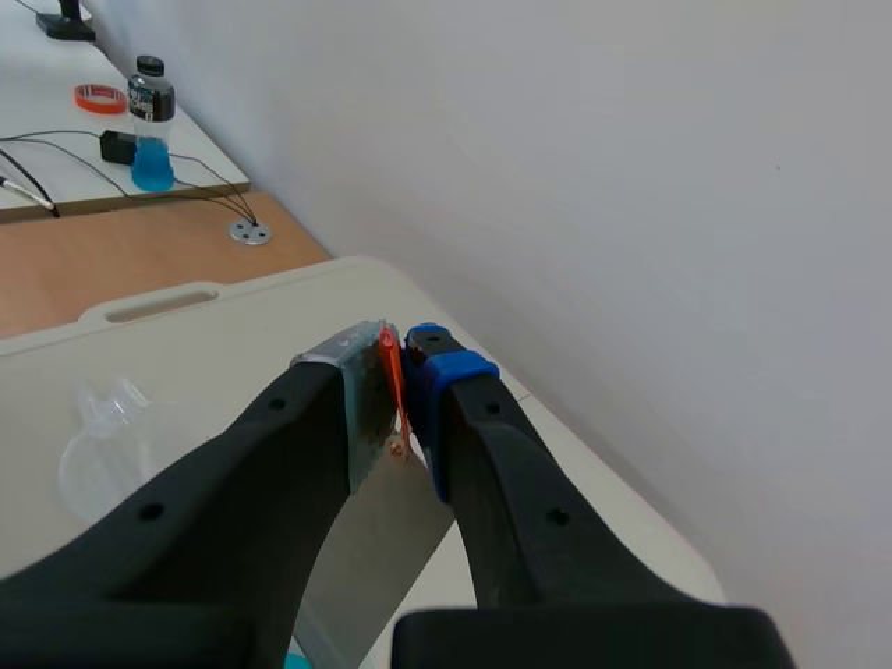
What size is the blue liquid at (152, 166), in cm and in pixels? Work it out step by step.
Actual span ≈ 9.2 cm
Edges: (152, 138), (152, 191)
Apparent span = 191 - 138 = 53 px
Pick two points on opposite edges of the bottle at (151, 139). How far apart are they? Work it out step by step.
Actual span ≈ 22.5 cm
Edges: (151, 56), (151, 190)
Apparent span = 190 - 56 = 134 px
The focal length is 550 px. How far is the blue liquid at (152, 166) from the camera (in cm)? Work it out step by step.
Depth = focal length · actual span / apparent span = 550 · 9.2 / 53 = 95.5 cm
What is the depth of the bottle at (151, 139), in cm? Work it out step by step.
Depth = focal length · actual span / apparent span = 550 · 22.5 / 134 = 92.4 cm
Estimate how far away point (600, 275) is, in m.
0.655
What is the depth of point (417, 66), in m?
0.742
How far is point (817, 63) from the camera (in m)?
0.455
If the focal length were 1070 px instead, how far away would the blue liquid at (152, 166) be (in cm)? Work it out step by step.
Depth = focal length · actual span / apparent span = 1070 · 9.2 / 53 = 185.7 cm
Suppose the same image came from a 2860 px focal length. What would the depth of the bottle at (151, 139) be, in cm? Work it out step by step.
Depth = focal length · actual span / apparent span = 2860 · 22.5 / 134 = 480.2 cm
